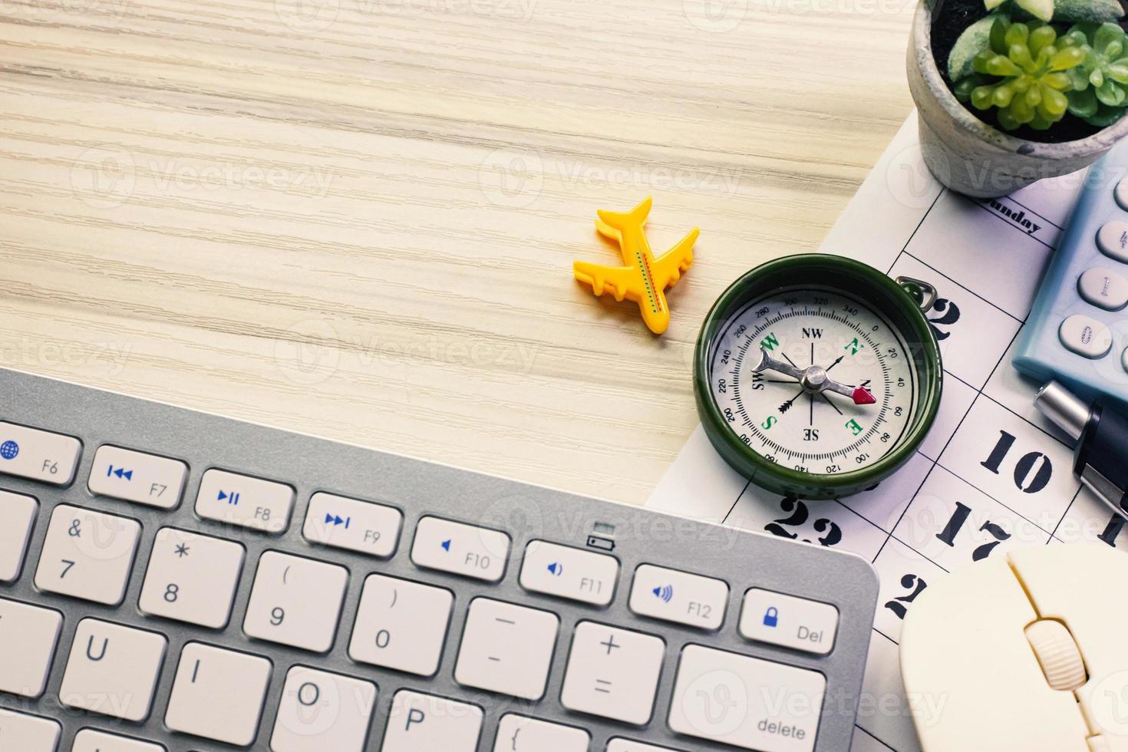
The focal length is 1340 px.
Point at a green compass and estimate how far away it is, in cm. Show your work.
Position in the image: (818, 376)
Edge pixels: (703, 425), (928, 326)
Size in pixels = sqrt((928 - 703)^2 + (425 - 326)^2) = 246 px
Real size ≈ 4.5 cm
Distance from the camera = focal length * real size / size in pixels = 1340 * 4.5 / 246 = 24.5 cm
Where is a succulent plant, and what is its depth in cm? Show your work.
Position in the image: (1024, 74)
Edge pixels: (962, 100), (1080, 45)
Size in pixels = sqrt((1080 - 962)^2 + (100 - 45)^2) = 130 px
Real size ≈ 2.2 cm
Distance from the camera = focal length * real size / size in pixels = 1340 * 2.2 / 130 = 22.7 cm
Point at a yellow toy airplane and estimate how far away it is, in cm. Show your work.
Position in the image: (638, 265)
Edge pixels: (609, 212), (669, 324)
Size in pixels = sqrt((669 - 609)^2 + (324 - 212)^2) = 127 px
Real size ≈ 2.4 cm
Distance from the camera = focal length * real size / size in pixels = 1340 * 2.4 / 127 = 25.3 cm
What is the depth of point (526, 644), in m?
0.212
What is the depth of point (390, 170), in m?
0.262
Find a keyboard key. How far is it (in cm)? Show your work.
Position in the image: (506, 648)
Edge pixels: (463, 641), (552, 656)
Size in pixels = sqrt((552 - 463)^2 + (656 - 641)^2) = 90 px
Real size ≈ 1.4 cm
Distance from the camera = focal length * real size / size in pixels = 1340 * 1.4 / 90 = 20.8 cm
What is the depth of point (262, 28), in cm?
26.9
